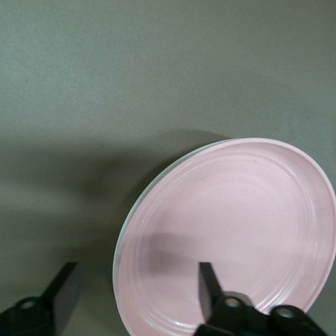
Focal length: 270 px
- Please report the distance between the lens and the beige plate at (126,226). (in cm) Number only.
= 19.7
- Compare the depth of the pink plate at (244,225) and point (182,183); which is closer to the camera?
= point (182,183)
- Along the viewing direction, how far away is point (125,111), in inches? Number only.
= 7.8
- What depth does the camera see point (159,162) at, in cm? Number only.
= 21.5
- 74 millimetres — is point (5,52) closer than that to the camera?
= No.
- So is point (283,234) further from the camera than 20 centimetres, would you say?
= Yes.
